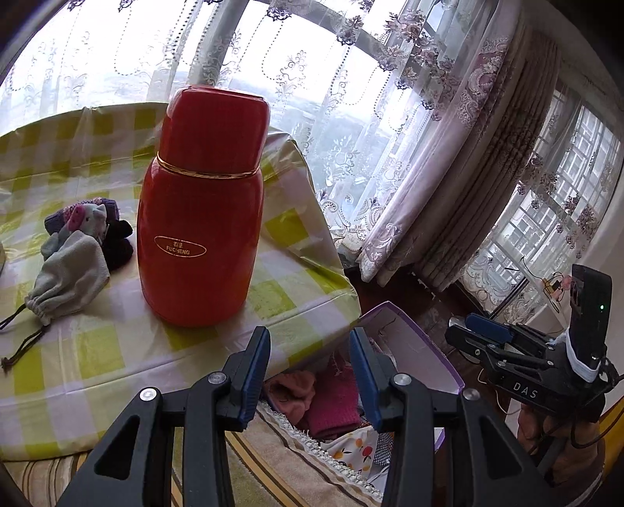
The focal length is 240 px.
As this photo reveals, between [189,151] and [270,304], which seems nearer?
[189,151]

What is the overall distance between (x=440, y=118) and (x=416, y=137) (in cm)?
19.2

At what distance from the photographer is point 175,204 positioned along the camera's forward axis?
154 millimetres

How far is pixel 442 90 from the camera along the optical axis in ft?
2.54

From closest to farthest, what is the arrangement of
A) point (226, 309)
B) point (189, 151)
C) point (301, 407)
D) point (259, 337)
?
point (259, 337) → point (189, 151) → point (226, 309) → point (301, 407)

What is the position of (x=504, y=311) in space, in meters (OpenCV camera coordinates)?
(1.566, 0.339, 1.423)

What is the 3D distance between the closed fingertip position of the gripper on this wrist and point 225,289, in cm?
12.2

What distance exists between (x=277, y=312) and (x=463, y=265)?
1.62 meters

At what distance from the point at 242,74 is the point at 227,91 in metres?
0.60

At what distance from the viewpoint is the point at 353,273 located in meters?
1.43

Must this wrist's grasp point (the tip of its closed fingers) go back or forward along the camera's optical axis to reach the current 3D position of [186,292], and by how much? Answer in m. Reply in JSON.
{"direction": "forward", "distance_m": 0.066}

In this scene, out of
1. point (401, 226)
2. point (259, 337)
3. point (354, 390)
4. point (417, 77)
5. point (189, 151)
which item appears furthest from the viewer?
point (401, 226)

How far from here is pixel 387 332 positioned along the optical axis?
0.47 m

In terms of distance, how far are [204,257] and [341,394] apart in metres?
0.28

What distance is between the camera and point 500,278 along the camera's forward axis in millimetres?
1451

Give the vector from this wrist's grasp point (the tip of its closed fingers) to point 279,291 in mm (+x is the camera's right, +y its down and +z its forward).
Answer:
(-39, -4, 197)

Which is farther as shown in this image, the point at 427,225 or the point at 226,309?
the point at 427,225

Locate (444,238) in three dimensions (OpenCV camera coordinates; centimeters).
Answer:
(98.4, -22.0, 151.8)

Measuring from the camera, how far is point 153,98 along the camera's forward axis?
0.39m

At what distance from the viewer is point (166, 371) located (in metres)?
0.19

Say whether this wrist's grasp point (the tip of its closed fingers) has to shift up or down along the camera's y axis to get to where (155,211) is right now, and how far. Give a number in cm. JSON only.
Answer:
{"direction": "up", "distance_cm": 7.9}

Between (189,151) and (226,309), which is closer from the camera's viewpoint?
(189,151)

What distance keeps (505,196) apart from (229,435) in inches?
68.55

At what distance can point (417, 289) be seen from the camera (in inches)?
68.28

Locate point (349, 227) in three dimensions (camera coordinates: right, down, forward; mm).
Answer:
(224, -222, 1272)

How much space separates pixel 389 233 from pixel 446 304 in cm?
100.9

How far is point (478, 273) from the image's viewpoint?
1609 mm
